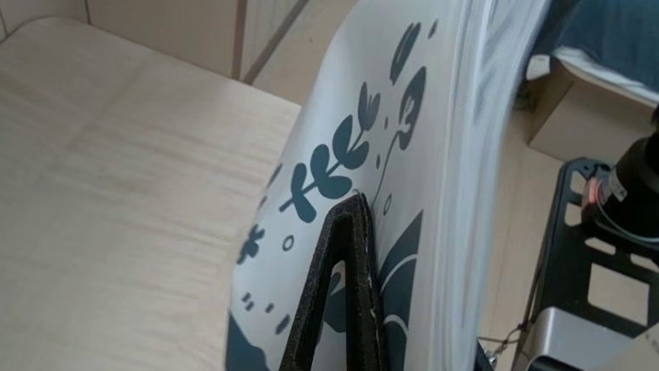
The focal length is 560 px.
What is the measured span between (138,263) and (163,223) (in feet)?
0.11

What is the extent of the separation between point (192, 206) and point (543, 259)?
1.204ft

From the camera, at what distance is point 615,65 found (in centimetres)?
128.0

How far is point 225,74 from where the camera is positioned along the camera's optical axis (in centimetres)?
45.1

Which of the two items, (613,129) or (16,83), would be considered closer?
(16,83)

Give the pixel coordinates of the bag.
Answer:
[405, 175]

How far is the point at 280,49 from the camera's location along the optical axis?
5.258 ft

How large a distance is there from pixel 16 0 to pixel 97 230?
20.8cm

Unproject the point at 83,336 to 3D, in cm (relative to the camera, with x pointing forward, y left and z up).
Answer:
(29.8, 13.7, -8.4)

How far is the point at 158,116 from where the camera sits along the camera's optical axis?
0.41m

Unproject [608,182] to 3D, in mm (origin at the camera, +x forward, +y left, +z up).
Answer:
(571, -285, 3)

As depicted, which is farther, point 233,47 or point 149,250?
point 233,47

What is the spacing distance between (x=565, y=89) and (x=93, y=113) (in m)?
1.29

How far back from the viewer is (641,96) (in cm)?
128.3

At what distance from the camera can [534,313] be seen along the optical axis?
511mm

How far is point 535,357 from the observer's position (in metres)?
0.47

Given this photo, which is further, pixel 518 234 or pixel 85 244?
pixel 518 234

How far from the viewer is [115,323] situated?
0.31 meters
